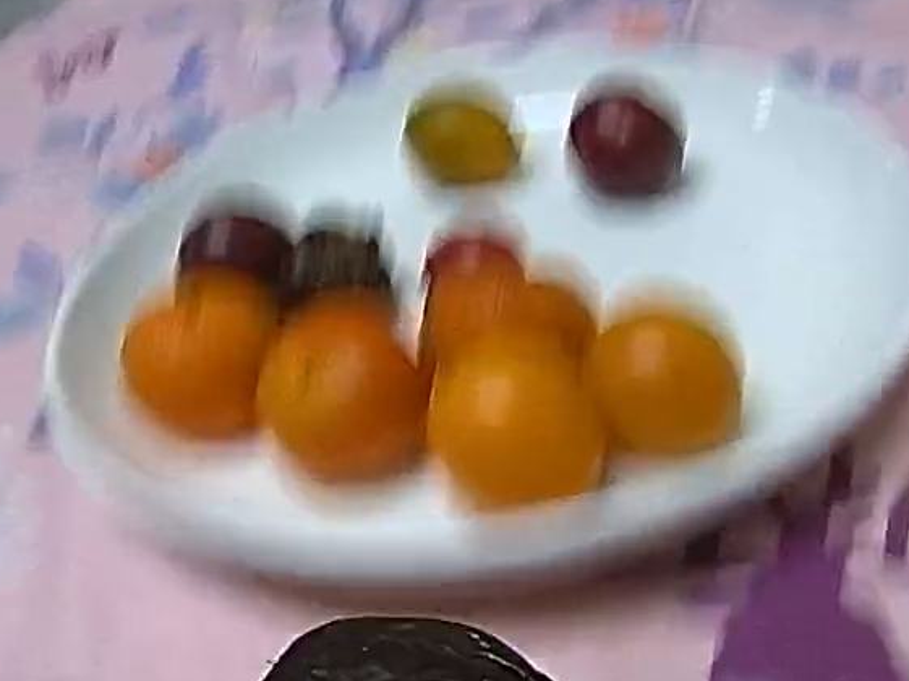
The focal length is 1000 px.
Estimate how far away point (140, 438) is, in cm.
26.4
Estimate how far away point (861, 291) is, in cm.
24.5
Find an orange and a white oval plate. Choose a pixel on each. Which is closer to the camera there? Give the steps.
Orange: pixel (193, 347), depth ≈ 25.1 cm
White oval plate: pixel (798, 229), depth ≈ 28.1 cm
Compare the depths: 25.1 < 28.1
Answer: orange
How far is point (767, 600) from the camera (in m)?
0.202
